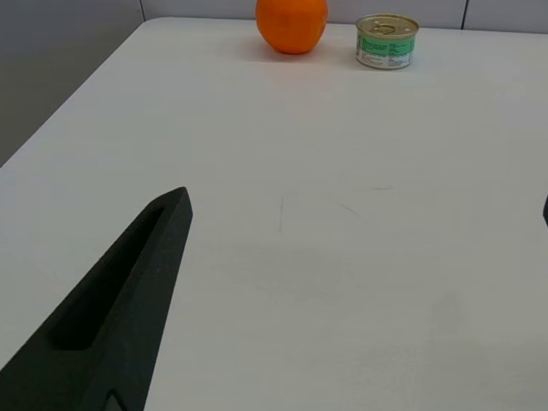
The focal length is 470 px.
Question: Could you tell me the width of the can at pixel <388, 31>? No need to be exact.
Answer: 6cm

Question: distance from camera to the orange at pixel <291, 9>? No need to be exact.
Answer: 47cm

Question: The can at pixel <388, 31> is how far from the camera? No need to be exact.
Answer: 48cm

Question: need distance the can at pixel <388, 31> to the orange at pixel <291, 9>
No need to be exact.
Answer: 10cm

